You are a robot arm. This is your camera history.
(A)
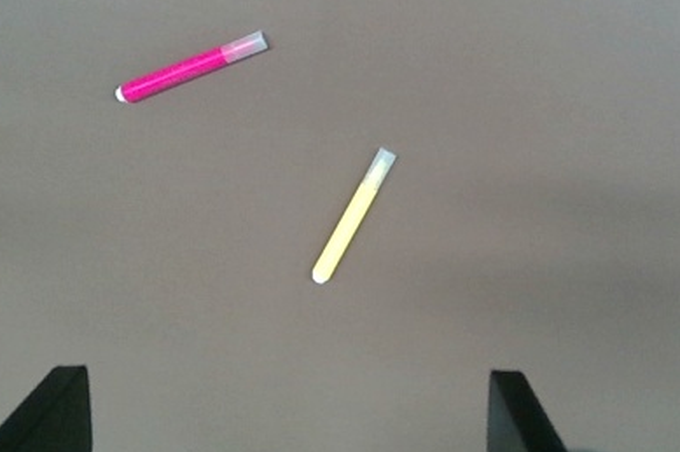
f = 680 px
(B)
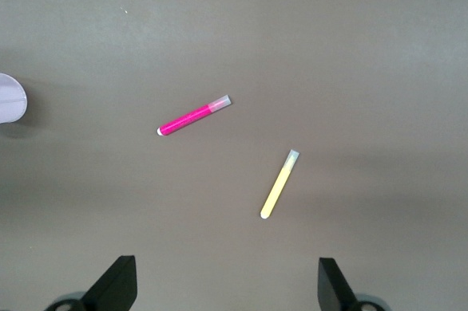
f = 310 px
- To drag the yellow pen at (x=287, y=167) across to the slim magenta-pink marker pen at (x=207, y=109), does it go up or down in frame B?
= up
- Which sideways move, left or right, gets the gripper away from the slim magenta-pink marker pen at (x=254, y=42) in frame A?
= right
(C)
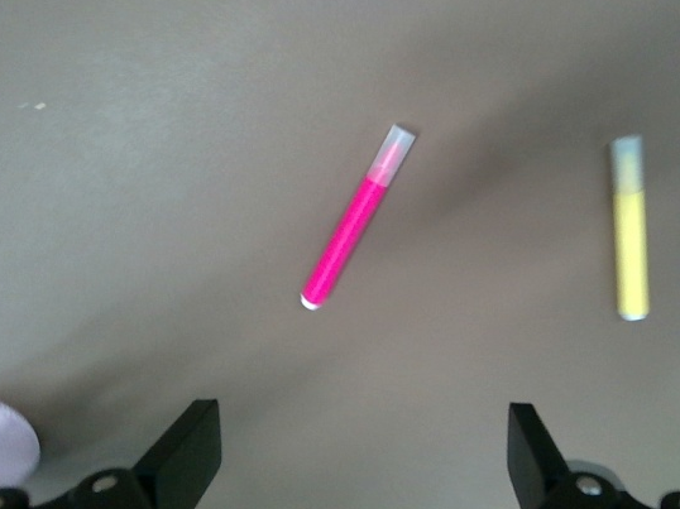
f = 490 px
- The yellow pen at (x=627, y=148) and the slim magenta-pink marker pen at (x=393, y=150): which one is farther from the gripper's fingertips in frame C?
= yellow pen
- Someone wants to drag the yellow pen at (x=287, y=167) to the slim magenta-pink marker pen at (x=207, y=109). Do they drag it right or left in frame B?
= left
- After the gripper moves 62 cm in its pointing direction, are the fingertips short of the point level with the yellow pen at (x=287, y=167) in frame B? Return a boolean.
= false
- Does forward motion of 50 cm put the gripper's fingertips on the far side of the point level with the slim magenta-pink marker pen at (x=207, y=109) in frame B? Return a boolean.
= true
